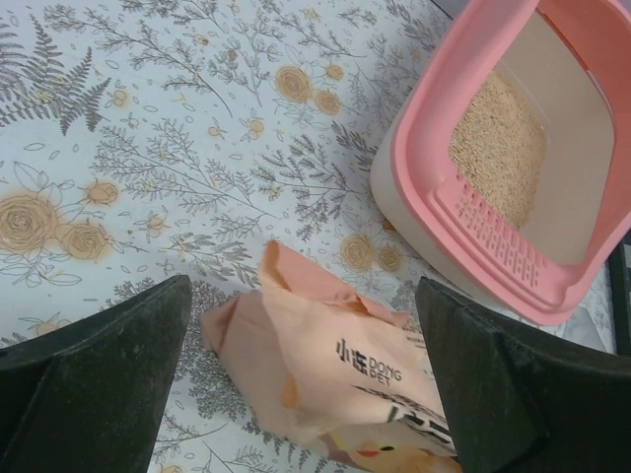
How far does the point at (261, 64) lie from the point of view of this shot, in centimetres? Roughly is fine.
38 centimetres
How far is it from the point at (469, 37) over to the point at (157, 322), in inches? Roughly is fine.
15 inches
